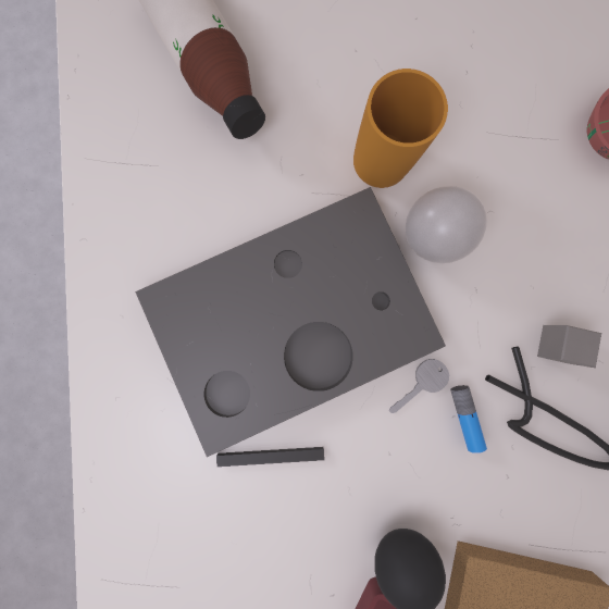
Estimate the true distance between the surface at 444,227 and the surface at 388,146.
6.5 centimeters
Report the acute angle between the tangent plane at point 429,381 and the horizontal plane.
0°
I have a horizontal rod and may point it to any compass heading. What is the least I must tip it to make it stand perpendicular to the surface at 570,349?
88°
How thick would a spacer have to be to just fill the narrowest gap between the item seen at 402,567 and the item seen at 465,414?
7.1 centimeters
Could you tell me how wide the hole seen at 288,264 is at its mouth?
2.3 centimeters
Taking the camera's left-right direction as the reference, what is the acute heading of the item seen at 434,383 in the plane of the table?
49°
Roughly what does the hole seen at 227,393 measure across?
3.6 centimeters
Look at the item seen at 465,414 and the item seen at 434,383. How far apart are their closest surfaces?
0.4 centimeters
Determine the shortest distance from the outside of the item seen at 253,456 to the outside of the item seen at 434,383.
6.1 centimeters
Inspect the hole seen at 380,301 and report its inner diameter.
1.5 centimeters
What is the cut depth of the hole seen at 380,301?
0.6 centimeters
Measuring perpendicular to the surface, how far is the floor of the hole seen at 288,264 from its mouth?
0.4 centimeters
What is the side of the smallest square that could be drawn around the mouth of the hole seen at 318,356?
5.4 centimeters
